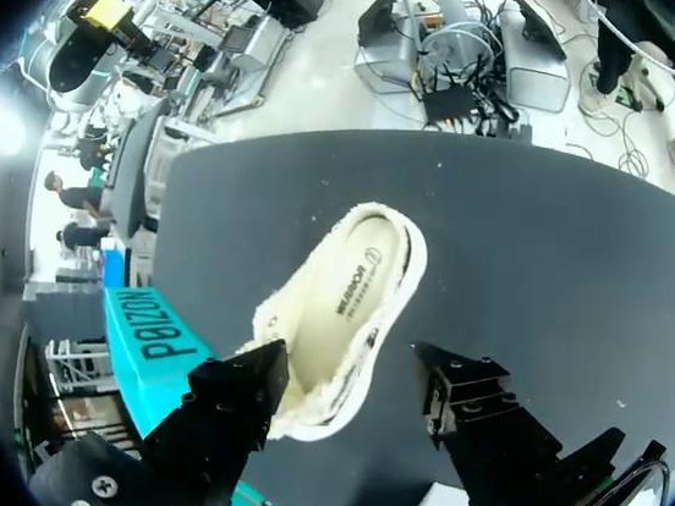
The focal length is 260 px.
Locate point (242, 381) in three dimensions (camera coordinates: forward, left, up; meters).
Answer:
(0.073, 0.031, -0.042)

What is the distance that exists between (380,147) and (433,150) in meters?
0.06

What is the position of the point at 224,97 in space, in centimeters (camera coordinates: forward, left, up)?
(172.4, 95.9, 129.9)

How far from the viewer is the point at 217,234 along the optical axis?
1.295 ft

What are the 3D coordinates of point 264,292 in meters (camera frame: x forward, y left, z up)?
(0.322, 0.094, -0.051)

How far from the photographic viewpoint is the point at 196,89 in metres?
2.23

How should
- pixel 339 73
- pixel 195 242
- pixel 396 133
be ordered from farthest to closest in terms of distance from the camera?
pixel 339 73
pixel 195 242
pixel 396 133

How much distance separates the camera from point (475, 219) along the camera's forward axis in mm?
196

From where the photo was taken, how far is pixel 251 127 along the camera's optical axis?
1.55m

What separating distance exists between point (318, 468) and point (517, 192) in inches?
16.04

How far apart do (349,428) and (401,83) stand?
1.06 meters

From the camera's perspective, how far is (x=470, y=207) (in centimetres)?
19.8

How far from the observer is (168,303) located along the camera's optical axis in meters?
0.51

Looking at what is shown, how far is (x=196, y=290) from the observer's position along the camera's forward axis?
1.412 feet

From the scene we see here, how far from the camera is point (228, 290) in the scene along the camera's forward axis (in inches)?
14.54

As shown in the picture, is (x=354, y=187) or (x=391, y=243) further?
(x=354, y=187)

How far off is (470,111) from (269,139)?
0.79 m

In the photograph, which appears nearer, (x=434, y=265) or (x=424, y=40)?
(x=434, y=265)

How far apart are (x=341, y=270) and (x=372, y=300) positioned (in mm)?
37

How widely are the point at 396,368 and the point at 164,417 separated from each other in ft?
1.19

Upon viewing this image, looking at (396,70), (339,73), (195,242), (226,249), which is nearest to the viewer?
(226,249)

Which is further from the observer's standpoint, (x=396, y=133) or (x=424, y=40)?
(x=424, y=40)

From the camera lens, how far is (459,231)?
203mm
